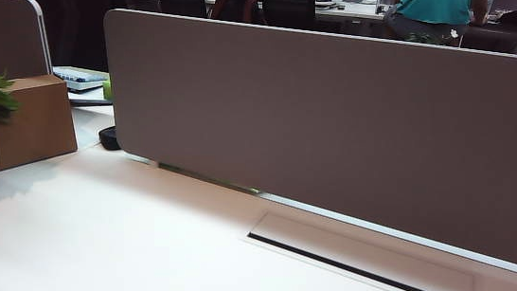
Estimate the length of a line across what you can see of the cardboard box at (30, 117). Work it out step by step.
True size ~ 18.9 cm
Opposite edges: (24, 78), (38, 160)
Apparent size = sqrt((38 - 24)**2 + (160 - 78)**2) = 83 px
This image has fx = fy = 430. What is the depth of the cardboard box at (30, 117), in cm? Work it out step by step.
Distance = focal length * true size / apparent size = 430 * 18.9 / 83 = 97.9 cm
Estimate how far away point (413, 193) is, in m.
0.728
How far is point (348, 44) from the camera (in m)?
0.675
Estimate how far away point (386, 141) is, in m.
0.710
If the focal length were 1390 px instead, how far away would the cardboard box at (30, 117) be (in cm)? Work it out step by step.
Distance = focal length * true size / apparent size = 1390 * 18.9 / 83 = 316.5 cm
